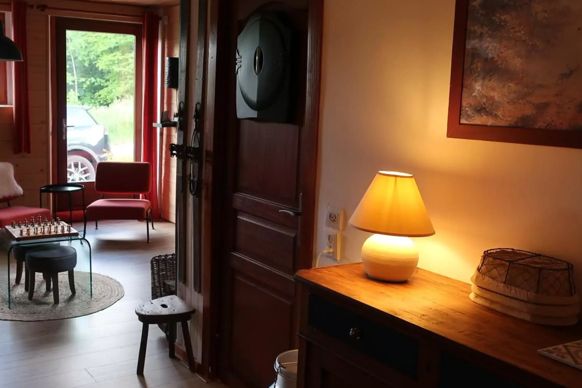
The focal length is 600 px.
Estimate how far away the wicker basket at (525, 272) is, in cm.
153.7
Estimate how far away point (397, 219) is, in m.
1.857
